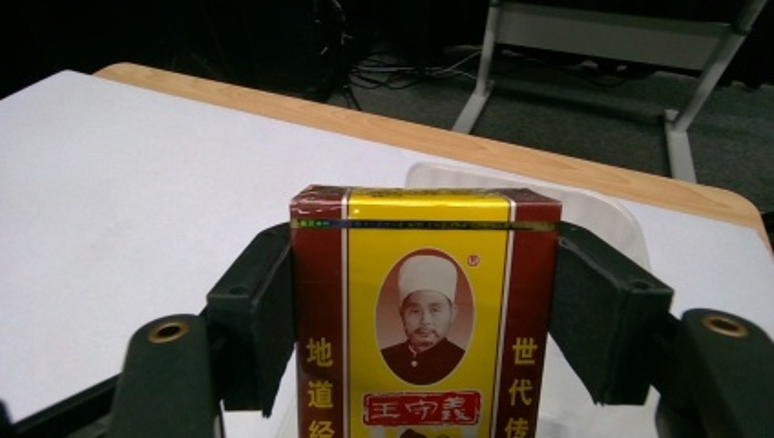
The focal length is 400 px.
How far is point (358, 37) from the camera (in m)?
1.83
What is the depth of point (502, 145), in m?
0.43
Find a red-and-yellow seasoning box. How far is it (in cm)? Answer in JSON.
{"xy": [422, 263], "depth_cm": 8.5}
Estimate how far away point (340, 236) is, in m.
0.08
